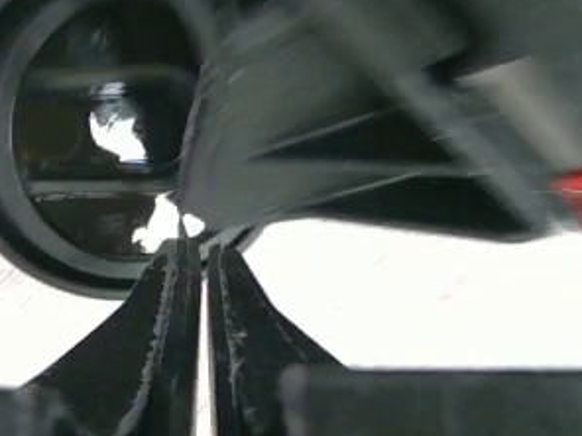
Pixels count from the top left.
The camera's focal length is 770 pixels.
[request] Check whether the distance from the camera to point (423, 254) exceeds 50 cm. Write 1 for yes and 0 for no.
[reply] 0
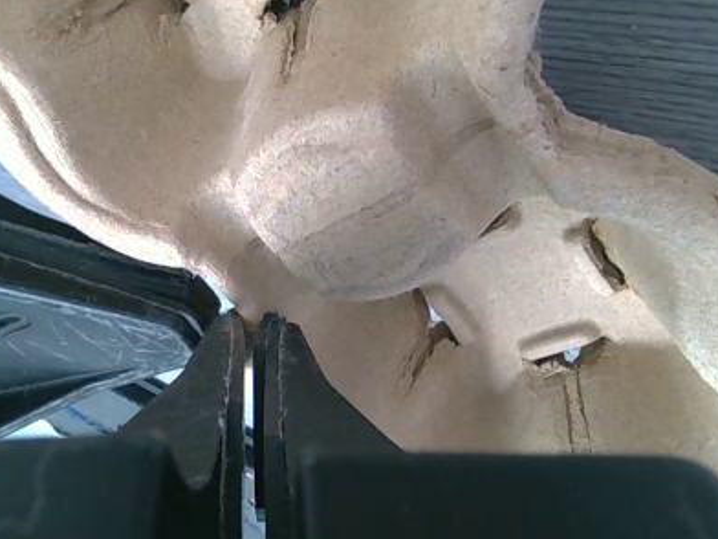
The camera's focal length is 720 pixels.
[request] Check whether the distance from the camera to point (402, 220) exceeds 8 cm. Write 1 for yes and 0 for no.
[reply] 1
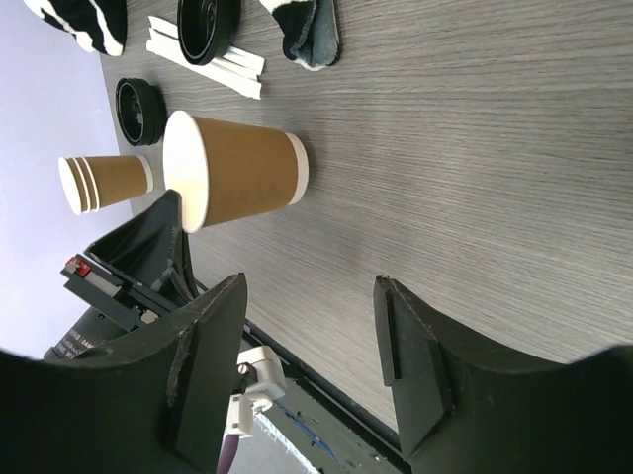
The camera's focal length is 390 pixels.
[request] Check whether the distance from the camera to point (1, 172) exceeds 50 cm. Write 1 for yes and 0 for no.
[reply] 1
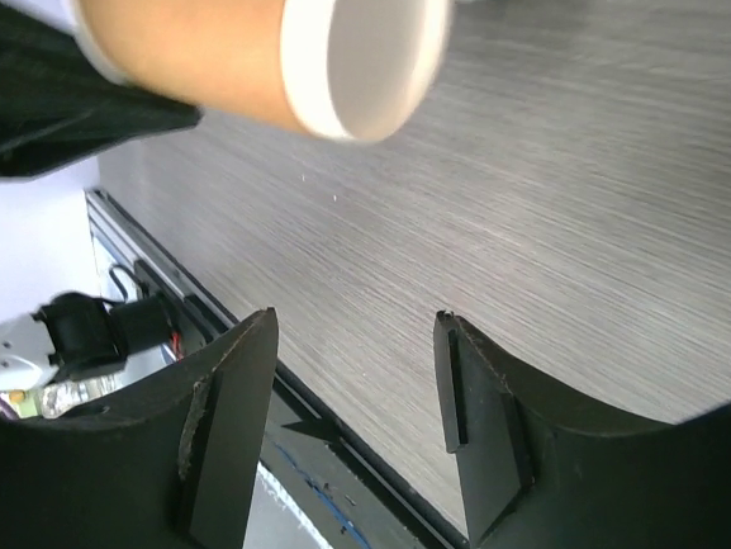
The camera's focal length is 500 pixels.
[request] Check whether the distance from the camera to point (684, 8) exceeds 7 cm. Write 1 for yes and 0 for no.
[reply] 1
